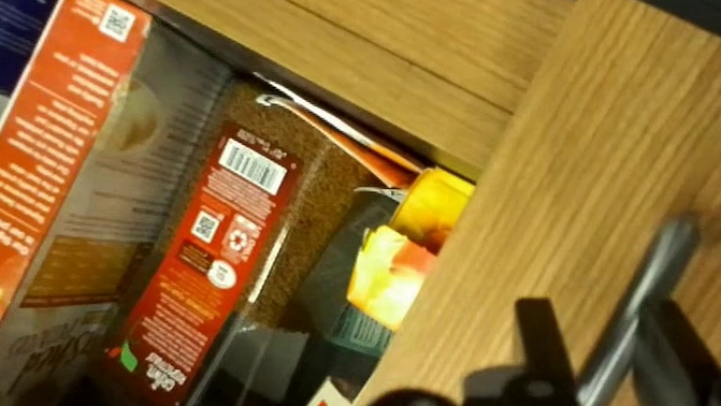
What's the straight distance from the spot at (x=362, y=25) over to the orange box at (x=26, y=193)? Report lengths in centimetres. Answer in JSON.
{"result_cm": 20}
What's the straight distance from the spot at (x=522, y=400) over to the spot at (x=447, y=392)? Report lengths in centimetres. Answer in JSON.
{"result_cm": 8}
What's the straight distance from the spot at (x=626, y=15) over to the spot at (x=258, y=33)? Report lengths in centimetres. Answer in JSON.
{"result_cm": 11}
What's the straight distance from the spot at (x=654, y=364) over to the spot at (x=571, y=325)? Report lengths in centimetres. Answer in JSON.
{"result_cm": 4}
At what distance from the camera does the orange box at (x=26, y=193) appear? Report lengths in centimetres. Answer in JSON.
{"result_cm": 37}
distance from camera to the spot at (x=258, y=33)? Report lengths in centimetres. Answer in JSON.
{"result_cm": 25}
